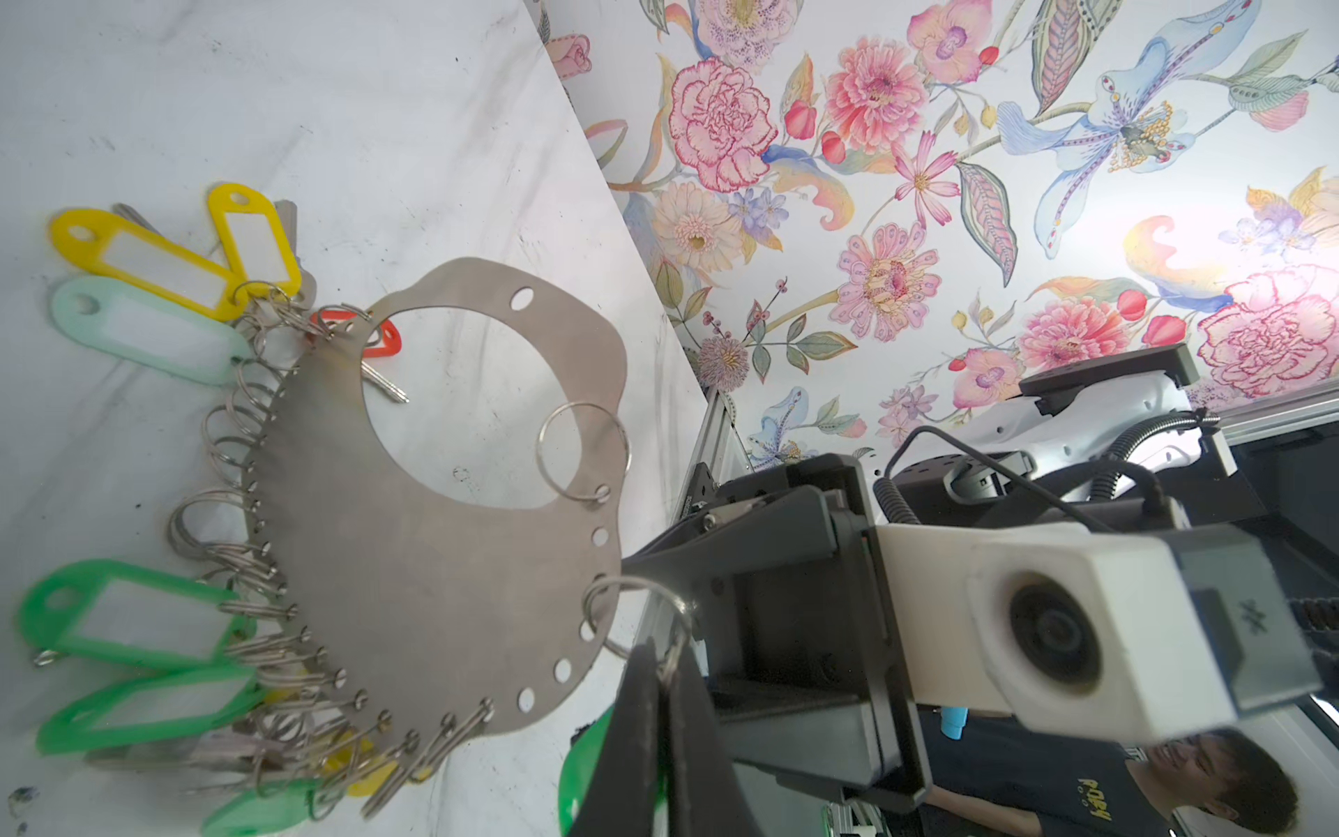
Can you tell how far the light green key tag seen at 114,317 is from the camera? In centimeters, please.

Roughly 15.2cm

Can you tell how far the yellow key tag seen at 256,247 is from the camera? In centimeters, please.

Roughly 19.8cm

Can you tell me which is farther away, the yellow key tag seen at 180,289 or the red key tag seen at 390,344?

The red key tag

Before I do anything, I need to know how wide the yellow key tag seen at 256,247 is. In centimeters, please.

Roughly 2.5cm

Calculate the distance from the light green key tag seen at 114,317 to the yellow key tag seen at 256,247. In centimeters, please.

Roughly 5.9cm

